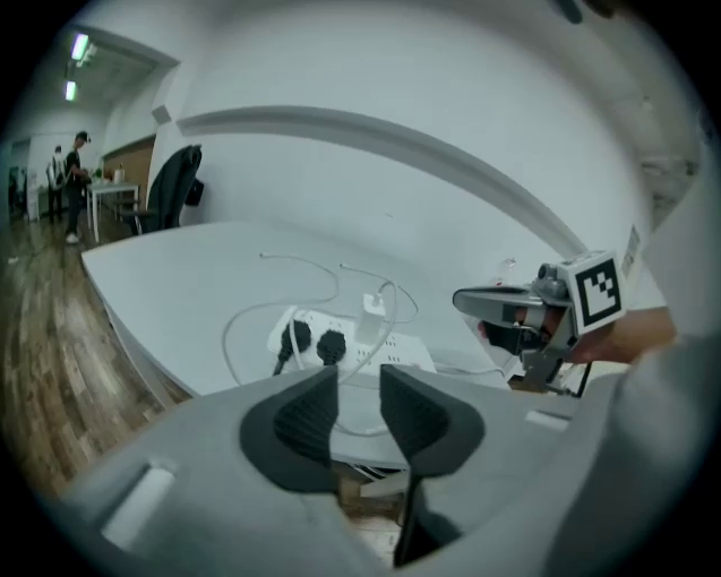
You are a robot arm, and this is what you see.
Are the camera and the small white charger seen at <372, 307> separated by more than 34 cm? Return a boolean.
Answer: False
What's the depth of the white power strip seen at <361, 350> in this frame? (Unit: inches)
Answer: The depth is 8.8 in.
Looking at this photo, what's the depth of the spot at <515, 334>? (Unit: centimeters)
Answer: The depth is 16.4 cm.
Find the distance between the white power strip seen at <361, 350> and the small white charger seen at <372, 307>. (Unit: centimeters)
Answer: The distance is about 6.0 cm.
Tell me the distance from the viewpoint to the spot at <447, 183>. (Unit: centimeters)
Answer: I'd estimate 93.3 cm.
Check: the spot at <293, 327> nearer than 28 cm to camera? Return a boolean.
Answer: True
